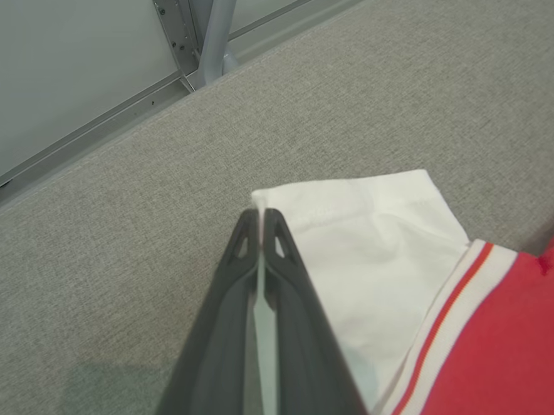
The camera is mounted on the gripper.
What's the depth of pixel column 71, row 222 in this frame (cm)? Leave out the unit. 17.3
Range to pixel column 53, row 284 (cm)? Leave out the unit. 15.8
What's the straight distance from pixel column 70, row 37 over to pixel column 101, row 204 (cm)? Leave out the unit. 31.1
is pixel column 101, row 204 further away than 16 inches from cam no
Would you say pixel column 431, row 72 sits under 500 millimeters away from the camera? yes
